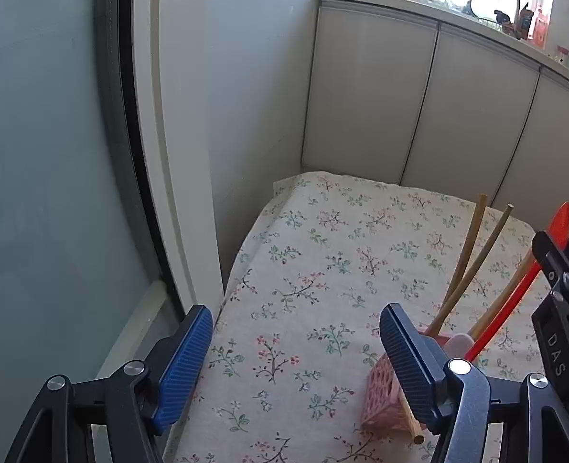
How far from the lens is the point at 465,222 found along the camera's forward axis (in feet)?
1.737

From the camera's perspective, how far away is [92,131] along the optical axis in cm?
13.0

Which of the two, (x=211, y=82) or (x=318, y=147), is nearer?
(x=211, y=82)

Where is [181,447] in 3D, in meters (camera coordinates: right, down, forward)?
(-0.103, 0.209, 0.217)

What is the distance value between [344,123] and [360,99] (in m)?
0.114

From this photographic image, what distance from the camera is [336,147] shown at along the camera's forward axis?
1.075m

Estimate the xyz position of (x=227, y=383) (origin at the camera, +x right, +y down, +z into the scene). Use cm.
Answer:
(-6.1, 15.8, 27.5)

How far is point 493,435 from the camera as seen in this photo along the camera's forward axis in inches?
8.66

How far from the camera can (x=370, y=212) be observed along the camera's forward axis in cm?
53.7

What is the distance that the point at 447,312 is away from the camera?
8.49 inches

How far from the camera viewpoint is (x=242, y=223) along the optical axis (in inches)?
28.01

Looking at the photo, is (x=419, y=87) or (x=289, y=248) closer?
(x=289, y=248)

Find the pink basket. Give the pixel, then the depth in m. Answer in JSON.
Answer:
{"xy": [380, 396], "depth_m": 0.229}

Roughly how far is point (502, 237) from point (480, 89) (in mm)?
583

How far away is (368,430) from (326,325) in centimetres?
13.9

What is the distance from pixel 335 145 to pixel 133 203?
99.2 cm

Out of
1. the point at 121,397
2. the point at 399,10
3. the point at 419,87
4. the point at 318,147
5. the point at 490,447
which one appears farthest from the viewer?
the point at 318,147

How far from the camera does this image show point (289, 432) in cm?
24.5
